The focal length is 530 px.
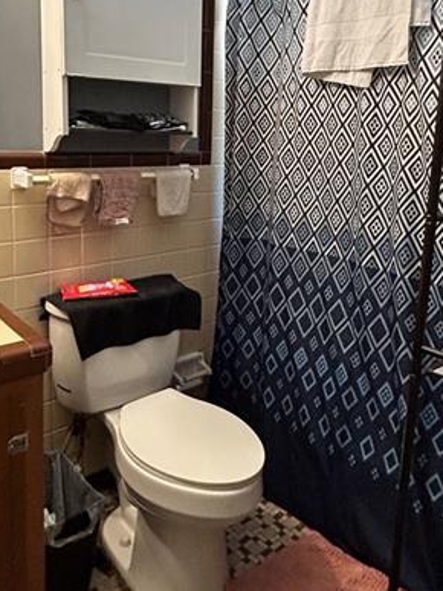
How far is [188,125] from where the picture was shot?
1.82 m

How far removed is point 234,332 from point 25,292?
0.84 meters

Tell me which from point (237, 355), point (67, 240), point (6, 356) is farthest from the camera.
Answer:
point (237, 355)

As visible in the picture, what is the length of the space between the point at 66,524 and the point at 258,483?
54cm

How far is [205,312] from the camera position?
2.25 metres

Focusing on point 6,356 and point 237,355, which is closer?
point 6,356

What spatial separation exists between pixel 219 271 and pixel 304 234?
509mm

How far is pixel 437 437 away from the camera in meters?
1.56

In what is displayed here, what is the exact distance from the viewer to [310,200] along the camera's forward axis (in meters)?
1.77

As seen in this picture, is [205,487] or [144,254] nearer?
[205,487]

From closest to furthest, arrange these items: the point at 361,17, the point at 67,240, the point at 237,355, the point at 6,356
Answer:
the point at 6,356, the point at 361,17, the point at 67,240, the point at 237,355

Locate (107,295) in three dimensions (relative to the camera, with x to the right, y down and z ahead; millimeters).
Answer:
(-368, -16, 1731)

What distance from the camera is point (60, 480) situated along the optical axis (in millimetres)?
1762

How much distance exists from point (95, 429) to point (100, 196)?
2.81 ft

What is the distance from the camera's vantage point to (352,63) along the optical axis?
1.49 meters

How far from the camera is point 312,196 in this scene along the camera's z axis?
1.76 meters

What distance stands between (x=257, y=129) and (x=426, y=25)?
0.72 m

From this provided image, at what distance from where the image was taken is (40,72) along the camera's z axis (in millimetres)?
1534

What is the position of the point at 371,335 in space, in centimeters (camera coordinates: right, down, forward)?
(47, 11, 168)

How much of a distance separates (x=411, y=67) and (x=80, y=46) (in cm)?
97

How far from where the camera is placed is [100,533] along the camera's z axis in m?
1.84

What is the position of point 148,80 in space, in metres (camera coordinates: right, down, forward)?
(-0.24, -0.72, 1.65)

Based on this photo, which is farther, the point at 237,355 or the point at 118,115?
the point at 237,355
